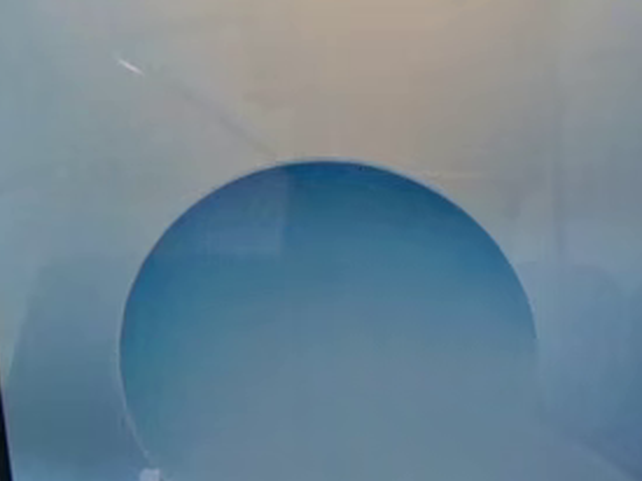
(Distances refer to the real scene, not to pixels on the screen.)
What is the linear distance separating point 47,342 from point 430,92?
0.046 meters

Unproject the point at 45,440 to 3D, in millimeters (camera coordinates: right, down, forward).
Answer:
(-30, 22, 82)

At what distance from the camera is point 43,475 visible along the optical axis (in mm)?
83

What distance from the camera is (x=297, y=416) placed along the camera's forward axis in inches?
3.11

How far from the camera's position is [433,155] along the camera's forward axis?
0.237 ft

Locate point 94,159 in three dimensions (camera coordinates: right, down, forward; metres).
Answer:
(-0.022, -0.007, 0.074)

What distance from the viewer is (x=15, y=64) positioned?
0.073 m

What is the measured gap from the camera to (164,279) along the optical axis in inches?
3.02

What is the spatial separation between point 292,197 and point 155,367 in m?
0.023

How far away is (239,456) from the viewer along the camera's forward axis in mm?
80

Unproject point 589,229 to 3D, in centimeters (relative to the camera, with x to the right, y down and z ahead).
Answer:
(2.6, -0.1, 7.3)

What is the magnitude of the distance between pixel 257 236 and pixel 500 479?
0.037 meters

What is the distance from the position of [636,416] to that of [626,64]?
36 millimetres

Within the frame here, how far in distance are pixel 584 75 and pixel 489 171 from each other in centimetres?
1.2

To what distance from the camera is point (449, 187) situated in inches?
2.87

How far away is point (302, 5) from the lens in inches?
2.76

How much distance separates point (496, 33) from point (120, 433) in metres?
0.055

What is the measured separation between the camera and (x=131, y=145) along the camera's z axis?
74 mm
